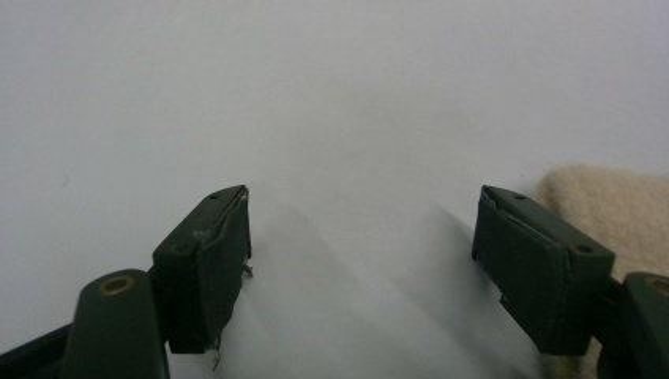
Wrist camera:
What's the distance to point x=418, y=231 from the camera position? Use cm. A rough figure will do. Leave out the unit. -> 11
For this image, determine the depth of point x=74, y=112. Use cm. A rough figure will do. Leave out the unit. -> 14
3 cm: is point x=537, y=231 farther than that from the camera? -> yes
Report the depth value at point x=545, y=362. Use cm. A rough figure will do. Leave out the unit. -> 9
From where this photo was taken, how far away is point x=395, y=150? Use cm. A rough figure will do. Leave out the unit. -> 13
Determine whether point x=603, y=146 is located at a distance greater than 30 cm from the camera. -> no
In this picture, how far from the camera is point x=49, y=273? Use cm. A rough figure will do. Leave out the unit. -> 11
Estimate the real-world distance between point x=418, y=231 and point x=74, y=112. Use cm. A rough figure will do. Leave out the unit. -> 14
